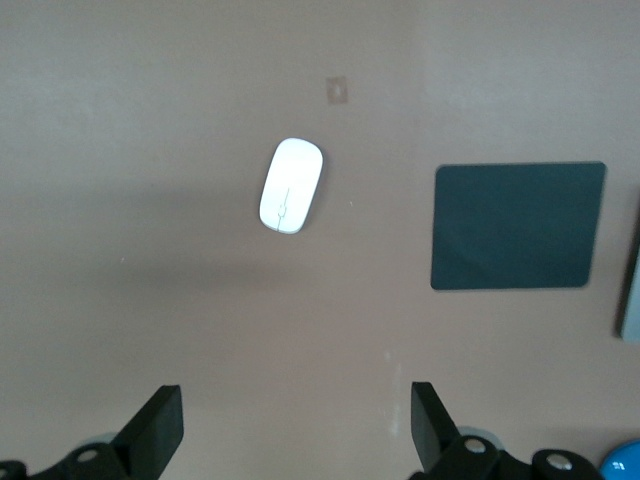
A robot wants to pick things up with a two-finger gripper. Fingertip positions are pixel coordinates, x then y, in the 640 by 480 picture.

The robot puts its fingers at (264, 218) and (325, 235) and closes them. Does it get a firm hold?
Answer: No

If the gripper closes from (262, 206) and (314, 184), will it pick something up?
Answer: No

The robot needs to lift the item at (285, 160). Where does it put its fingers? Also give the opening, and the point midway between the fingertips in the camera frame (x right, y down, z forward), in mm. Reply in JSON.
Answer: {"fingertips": [[259, 176], [321, 196]], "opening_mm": 79, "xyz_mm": [-40, -70, 473]}

